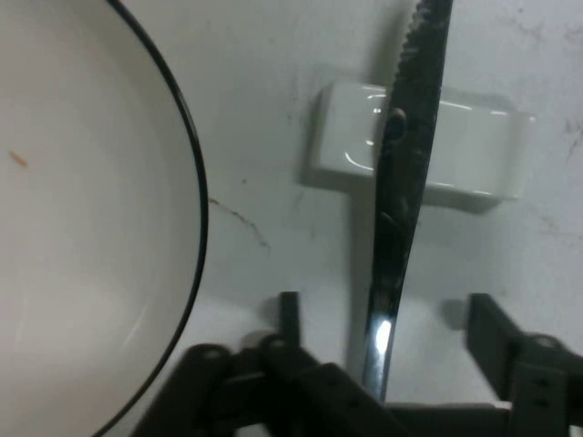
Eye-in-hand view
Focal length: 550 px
dist the point at (x=69, y=144) to the point at (x=236, y=171) (inches)? -> Approx. 2.3 inches.
Find the distance between the point at (x=510, y=117) and the camera. (Unit: inches) -> Approx. 7.6 inches.
At what distance from the camera does the point at (x=316, y=295) appear (inches)? -> Approx. 8.0 inches.
